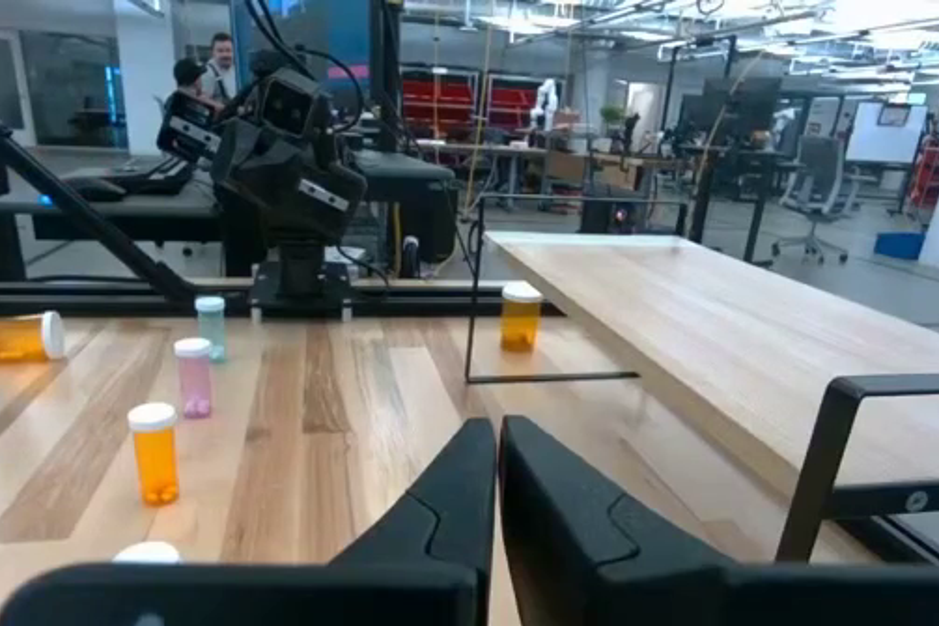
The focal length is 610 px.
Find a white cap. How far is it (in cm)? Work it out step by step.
Location: (154, 417)
Endpoints: (127, 416), (176, 416)
Size in pixels = 176 - 127 = 49 px
True size ≈ 2.8 cm
Distance from the camera = focal length · true size / size in pixels = 610 · 2.8 / 49 = 34.9 cm
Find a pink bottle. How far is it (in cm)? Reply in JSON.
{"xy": [195, 348], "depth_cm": 47.1}
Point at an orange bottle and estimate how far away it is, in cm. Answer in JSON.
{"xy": [8, 339], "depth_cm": 55.6}
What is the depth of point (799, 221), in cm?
422.7
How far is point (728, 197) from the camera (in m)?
3.930
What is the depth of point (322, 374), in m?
0.585
